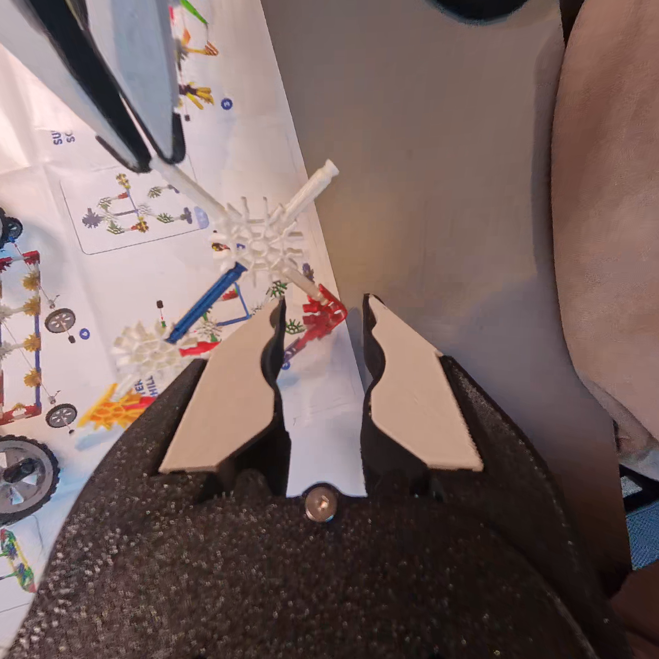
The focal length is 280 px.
What depth does the camera see the grey table seen at (428, 178) at (mm)? Just the number. -> 178
Give me the direct distance from the instruction sheet seen at (107, 303) to the spot at pixel (379, 639). Report lengths in mm. Just the number. -> 199
What's the camera's distance to the spot at pixel (348, 272) (mm)? Just the number. -> 178
